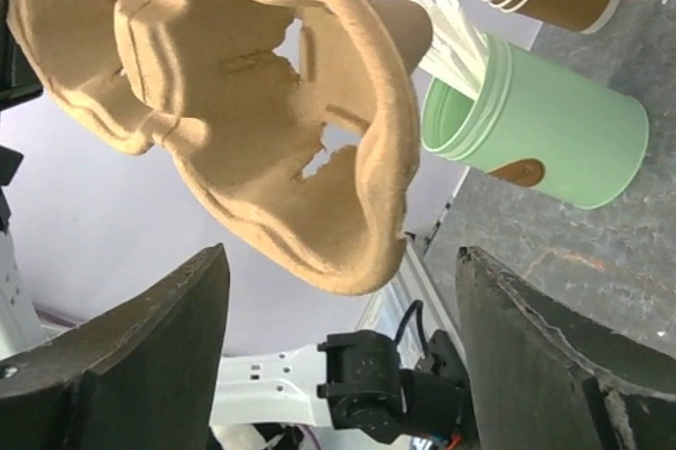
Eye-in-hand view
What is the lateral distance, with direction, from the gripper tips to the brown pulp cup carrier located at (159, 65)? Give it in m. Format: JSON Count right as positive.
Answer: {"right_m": -0.057}
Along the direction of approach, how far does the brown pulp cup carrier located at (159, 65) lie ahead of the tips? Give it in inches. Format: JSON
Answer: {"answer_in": 2.6}
